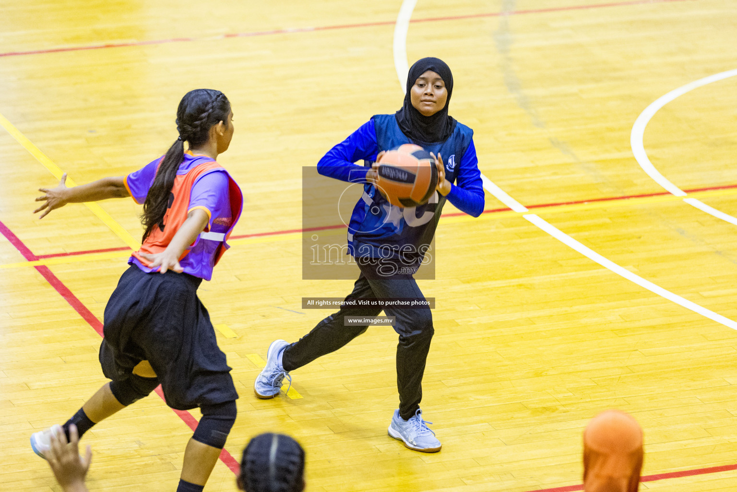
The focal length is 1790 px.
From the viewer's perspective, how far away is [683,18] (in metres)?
22.9

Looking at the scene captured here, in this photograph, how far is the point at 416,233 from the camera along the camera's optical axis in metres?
8.80

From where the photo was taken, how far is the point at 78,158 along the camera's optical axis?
1568 cm

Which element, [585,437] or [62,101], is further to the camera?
[62,101]

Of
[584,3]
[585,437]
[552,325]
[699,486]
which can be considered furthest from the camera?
[584,3]

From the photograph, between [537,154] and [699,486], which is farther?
[537,154]

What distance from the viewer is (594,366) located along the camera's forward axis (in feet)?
34.8

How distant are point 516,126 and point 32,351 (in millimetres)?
7831

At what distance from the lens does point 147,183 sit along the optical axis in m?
7.73

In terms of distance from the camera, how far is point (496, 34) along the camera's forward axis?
21.9m

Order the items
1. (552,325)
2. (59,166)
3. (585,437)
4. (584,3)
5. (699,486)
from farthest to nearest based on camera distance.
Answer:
(584,3) → (59,166) → (552,325) → (699,486) → (585,437)

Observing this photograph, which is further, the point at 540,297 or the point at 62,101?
the point at 62,101

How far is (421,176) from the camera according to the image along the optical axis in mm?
8086

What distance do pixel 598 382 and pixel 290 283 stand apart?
2839mm

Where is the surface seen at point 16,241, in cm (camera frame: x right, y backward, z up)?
(-257, -1308, 3)

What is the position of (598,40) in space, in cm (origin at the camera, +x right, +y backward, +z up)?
(275, -2144, 246)

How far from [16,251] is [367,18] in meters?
10.7

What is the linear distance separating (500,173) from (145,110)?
155 inches

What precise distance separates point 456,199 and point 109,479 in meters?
2.13

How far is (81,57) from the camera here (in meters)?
19.9

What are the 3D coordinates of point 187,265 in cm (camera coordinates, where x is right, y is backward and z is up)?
(-75, -743, -8)

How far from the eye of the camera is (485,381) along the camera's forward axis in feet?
33.9

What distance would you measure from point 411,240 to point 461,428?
1275 millimetres
